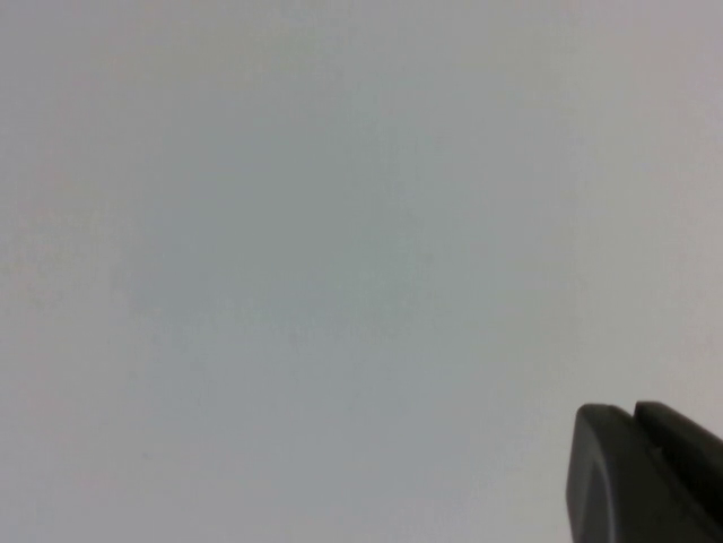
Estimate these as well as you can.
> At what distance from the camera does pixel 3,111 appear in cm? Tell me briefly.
50.0cm from the camera.
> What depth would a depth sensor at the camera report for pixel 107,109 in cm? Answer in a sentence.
The depth is 50.2cm.
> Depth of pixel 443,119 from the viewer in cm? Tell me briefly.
51.8cm, roughly.
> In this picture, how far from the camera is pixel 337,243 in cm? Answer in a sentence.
I'd estimate 52.3cm.
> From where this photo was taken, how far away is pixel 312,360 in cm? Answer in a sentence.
It's about 52.7cm away.
